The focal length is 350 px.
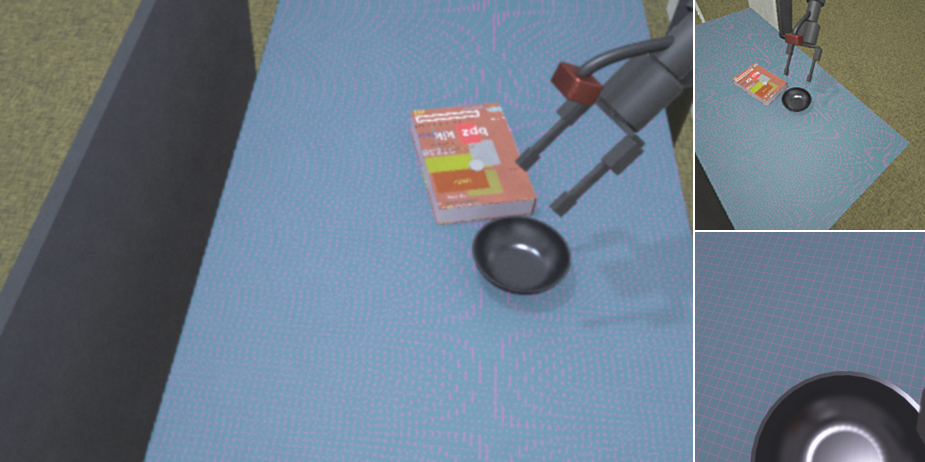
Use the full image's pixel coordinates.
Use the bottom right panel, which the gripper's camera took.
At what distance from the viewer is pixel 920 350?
270 mm

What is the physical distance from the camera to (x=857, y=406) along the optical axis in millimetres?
251

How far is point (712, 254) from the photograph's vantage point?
0.35m

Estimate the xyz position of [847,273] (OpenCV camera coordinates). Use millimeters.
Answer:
(33, -65, 310)

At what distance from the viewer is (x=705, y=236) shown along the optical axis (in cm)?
36.1

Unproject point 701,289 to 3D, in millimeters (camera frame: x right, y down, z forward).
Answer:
(-105, -56, 333)

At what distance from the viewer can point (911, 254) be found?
0.31m

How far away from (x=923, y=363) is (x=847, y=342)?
0.06 meters

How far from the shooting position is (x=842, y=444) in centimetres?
24.8

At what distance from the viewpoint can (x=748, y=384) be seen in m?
0.28

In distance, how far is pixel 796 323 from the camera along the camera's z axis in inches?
11.79
